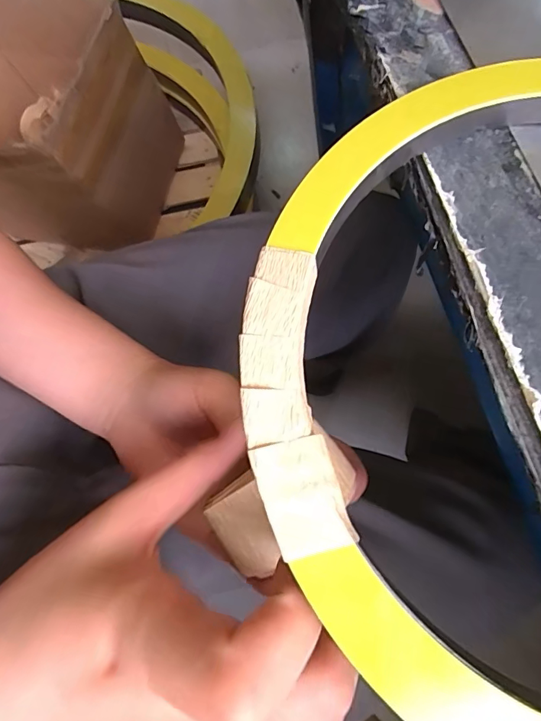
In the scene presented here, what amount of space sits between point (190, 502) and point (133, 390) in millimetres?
97

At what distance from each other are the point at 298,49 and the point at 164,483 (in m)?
1.178

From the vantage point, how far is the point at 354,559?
0.126 metres

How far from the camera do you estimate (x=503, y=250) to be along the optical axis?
0.151 meters

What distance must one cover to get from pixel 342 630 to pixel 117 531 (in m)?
0.091

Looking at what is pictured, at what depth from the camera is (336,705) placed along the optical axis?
5.64 inches

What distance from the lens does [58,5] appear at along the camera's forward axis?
65.3 cm

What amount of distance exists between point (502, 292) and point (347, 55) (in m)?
0.355

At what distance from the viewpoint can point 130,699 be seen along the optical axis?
5.81 inches

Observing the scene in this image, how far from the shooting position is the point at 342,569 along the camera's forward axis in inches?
4.99

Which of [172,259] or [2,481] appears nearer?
[2,481]

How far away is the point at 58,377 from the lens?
0.928 feet

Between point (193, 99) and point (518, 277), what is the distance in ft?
3.019

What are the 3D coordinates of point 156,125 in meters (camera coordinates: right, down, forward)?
(-0.220, -0.469, 0.852)

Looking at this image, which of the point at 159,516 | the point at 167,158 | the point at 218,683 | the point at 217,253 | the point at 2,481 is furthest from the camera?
the point at 167,158

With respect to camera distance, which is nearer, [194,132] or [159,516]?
[159,516]

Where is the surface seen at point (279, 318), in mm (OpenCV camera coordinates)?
(4, -15, 144)

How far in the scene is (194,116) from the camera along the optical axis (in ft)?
3.011

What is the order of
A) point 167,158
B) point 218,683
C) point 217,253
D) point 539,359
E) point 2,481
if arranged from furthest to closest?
point 167,158
point 217,253
point 2,481
point 539,359
point 218,683

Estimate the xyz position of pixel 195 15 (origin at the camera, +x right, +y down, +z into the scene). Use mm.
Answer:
(-153, -708, 834)

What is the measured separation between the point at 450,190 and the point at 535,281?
1.90 inches

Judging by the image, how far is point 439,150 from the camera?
16.5cm

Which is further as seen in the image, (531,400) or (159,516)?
(159,516)
